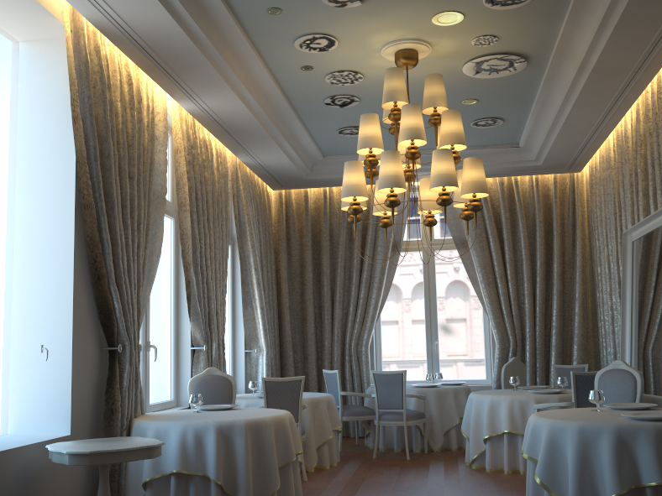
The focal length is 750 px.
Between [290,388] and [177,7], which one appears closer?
[177,7]

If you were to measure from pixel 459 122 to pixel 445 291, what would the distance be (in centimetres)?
1203

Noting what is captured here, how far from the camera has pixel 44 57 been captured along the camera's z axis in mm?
6295

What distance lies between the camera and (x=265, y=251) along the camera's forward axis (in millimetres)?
11549

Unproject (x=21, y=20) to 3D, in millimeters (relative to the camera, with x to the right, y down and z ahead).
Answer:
(-2480, -1823, 5955)

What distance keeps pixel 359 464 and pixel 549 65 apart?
16.6 feet

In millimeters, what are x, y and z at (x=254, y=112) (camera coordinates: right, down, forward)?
(-877, -1552, 8503)

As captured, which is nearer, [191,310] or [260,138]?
[191,310]

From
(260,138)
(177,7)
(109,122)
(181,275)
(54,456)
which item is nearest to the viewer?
(54,456)

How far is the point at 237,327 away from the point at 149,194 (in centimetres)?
417

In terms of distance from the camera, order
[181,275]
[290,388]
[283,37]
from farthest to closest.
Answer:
1. [181,275]
2. [290,388]
3. [283,37]

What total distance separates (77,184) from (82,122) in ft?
1.72

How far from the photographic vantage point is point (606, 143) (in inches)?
409

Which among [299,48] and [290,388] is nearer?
[299,48]

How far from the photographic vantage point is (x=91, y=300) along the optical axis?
20.7 ft

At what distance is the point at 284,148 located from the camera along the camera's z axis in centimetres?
1010

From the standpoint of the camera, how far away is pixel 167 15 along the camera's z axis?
5.94 metres

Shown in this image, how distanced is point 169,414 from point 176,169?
9.61 ft

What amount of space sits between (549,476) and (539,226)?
683 cm

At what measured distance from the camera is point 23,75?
630cm

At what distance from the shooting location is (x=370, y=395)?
33.9 feet

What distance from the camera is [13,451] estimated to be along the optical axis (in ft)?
16.6

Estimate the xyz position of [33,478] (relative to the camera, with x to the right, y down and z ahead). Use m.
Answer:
(-2.12, 1.65, 5.27)
